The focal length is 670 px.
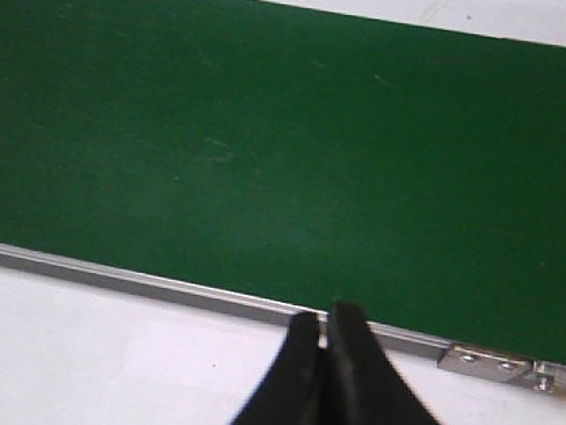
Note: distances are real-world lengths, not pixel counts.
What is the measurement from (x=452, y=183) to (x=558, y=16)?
0.565 feet

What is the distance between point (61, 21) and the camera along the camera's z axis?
13.72 inches

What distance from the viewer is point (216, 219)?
0.304 m

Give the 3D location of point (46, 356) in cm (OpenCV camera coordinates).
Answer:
(-12.3, 7.5, 36.5)

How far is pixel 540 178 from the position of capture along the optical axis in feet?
0.965

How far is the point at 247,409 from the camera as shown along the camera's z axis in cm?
8.4

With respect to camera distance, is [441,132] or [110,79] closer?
[441,132]

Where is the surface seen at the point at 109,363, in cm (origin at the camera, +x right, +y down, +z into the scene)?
(-9.0, 7.8, 35.9)

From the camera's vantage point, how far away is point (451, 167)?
30.0 cm

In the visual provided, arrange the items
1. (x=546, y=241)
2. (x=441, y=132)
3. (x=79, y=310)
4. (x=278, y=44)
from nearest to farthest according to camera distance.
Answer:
(x=546, y=241), (x=441, y=132), (x=278, y=44), (x=79, y=310)

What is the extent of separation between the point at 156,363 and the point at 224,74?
0.502ft

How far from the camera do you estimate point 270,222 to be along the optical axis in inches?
11.87

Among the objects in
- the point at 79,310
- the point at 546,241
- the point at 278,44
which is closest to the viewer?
the point at 546,241

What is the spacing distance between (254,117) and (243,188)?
36 mm

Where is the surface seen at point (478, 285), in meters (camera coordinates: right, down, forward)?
(0.083, 0.031, 0.283)

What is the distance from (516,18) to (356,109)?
6.11 inches

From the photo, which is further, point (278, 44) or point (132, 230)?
point (278, 44)

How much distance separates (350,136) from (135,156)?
10.2cm

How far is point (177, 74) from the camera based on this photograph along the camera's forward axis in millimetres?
331

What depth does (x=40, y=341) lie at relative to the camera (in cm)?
36.7

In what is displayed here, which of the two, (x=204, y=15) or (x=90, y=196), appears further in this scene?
(x=204, y=15)

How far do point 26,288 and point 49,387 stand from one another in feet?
0.182

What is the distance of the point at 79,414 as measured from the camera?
353 mm
